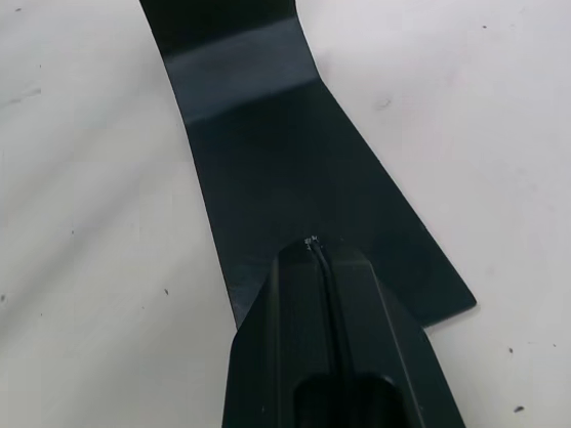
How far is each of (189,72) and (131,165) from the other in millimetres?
37

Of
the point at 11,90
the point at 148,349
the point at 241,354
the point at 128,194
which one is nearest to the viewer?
the point at 241,354

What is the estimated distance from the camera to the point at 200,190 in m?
0.121

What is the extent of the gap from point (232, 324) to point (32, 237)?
7.1 cm

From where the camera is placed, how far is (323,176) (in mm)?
115

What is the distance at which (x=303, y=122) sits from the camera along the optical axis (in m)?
0.127

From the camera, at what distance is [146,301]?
0.339 feet

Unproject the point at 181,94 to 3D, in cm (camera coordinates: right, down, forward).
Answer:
(-3.5, -4.0, 13.3)

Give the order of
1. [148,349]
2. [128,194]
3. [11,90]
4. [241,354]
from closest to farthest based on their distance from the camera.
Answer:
[241,354] < [148,349] < [128,194] < [11,90]

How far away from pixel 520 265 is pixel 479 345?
2.4 cm

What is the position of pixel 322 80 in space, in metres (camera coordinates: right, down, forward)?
(0.013, -0.048, 0.144)

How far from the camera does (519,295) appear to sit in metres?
0.095

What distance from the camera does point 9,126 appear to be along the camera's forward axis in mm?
150

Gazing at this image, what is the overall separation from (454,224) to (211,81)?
3.46 inches

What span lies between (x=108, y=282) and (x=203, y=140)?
0.169 ft

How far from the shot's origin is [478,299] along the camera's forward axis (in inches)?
3.74

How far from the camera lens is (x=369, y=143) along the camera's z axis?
125 mm

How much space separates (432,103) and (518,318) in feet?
0.236

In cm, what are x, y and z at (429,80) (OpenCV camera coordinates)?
(4.9, -4.6, 13.8)

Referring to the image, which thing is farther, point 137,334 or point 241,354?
point 137,334

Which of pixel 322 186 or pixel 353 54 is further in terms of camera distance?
pixel 353 54

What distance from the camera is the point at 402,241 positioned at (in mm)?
102
